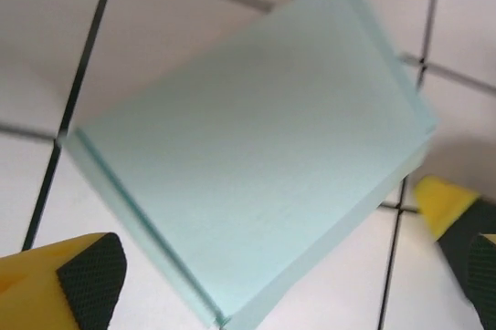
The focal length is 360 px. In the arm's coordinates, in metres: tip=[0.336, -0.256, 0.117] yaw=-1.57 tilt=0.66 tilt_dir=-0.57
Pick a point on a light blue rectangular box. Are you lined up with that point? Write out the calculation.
Light blue rectangular box: at (240, 167)
Spot straight below the gripper: (232, 208)
Error right in the image ~ 0.004 m
Error up in the image ~ 0.018 m
Image right, in the arm's axes = (cos(yaw), sin(yaw)) = (cos(-1.57), sin(-1.57)) = (0.001, -1.000)
Image up, in the arm's axes = (-sin(yaw), cos(yaw)) = (1.000, 0.001)
Move = error right * image right + error up * image up = 0.004 * (0.001, -1.000) + 0.018 * (1.000, 0.001) = (0.018, -0.004) m
Target = tip + move = (0.336, -0.256) + (0.018, -0.004) = (0.354, -0.260) m
Length of the move = sqrt(0.018**2 + (-0.004)**2) = 0.018 m
Lined up (within 0.02 m)? 0.018 < 0.02, so yes
